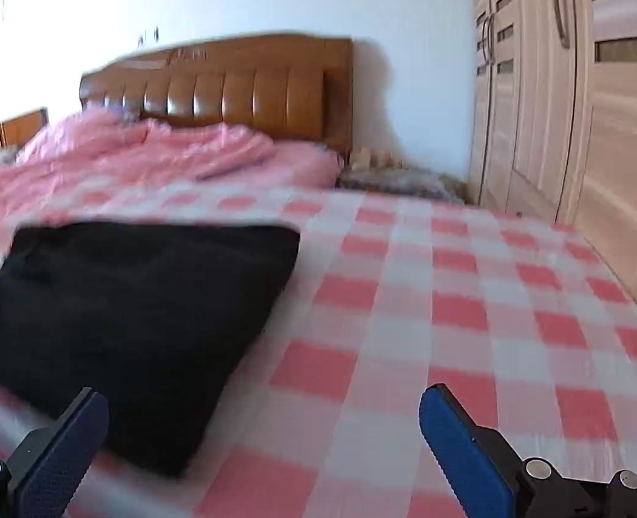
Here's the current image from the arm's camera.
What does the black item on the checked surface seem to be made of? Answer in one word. Fabric
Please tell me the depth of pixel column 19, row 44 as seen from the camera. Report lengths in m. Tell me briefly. I'd estimate 2.00 m.
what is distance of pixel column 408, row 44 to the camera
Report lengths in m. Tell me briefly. 1.57 m or so.
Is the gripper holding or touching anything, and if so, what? The gripper doesn't appear to be holding anything.
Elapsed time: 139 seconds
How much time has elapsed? 139 seconds
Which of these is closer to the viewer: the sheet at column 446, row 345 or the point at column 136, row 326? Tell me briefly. Pretty sure it's the point at column 136, row 326.
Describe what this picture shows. A gripper's two fingers are over a red and white checked surface with a folded black cloth on it, in a bedroom with a bed and tall cupboards behind.
